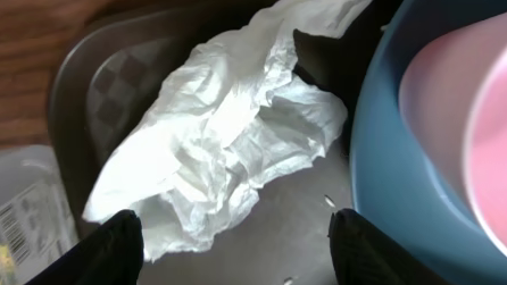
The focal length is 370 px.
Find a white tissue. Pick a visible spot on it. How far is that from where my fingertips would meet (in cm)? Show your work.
Where the fingertips would meet: at (228, 228), depth ≈ 9.5 cm
White tissue: at (238, 126), depth ≈ 15.8 cm
Forward = object depth - fingertip depth = 15.8 - 9.5 = 6.3 cm
Right of the fingertips ≈ 0.3 cm
Down from the fingertips ≈ -2.2 cm
Distance = sqrt(forward^2 + right^2 + down^2) = sqrt(6.3^2 + 0.3^2 + (-2.2)^2) = 6.7 cm
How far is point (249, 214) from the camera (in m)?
0.190
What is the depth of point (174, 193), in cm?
17.6
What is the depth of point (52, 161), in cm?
18.4
